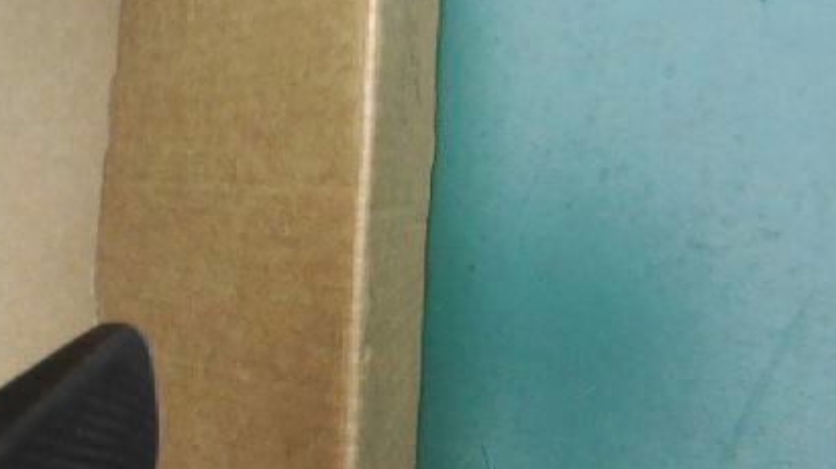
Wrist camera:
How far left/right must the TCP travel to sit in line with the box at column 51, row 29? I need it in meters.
Best guess: 0.137 m left.
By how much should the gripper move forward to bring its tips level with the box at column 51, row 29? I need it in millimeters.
Roughly 196 mm.
